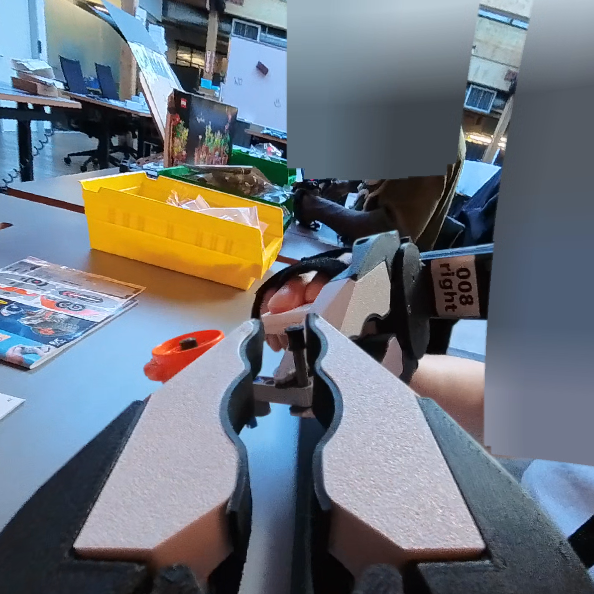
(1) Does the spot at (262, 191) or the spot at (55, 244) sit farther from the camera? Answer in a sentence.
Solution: Of the pair the spot at (262, 191) and the spot at (55, 244), the one farther out is the spot at (262, 191).
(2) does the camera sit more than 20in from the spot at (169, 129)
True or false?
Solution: true
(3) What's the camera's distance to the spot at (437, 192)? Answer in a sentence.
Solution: From where the picture was taken, the spot at (437, 192) is about 42.8in away.
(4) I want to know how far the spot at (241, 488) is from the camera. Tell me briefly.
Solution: The camera depth at the spot at (241, 488) is 2.7in.
